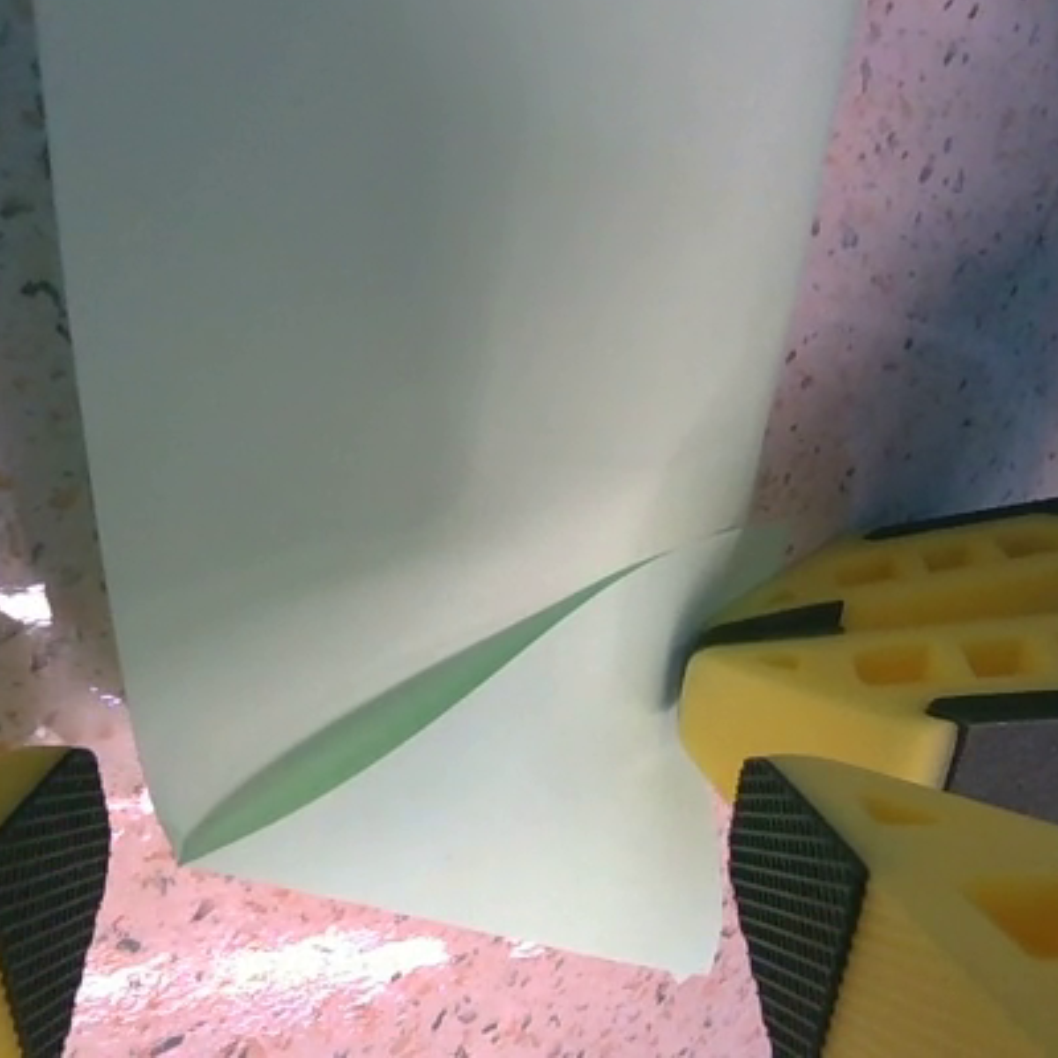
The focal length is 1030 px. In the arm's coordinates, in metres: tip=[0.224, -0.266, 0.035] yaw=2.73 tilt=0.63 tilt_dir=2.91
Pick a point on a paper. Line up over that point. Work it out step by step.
Paper: pixel (443, 85)
Where the gripper would land: (288, 671)
Offset right in the picture: about 0.021 m
Offset up in the picture: about 0.060 m
Picture right, in the arm's axes = (cos(yaw), sin(yaw)) = (cos(2.73), sin(2.73)) = (-0.916, 0.400)
Picture up, in the arm's axes = (-sin(yaw), cos(yaw)) = (-0.400, -0.916)
Move = offset right * picture right + offset up * picture up = 0.021 * (-0.916, 0.400) + 0.060 * (-0.400, -0.916) = (-0.043, -0.047) m
Goal = tip + move = (0.224, -0.266) + (-0.043, -0.047) = (0.181, -0.313) m
Distance to move = sqrt((-0.043)^2 + (-0.047)^2) = 0.064 m
Lined up before moving (within 0.02 m)? 0.064 >= 0.02, so no
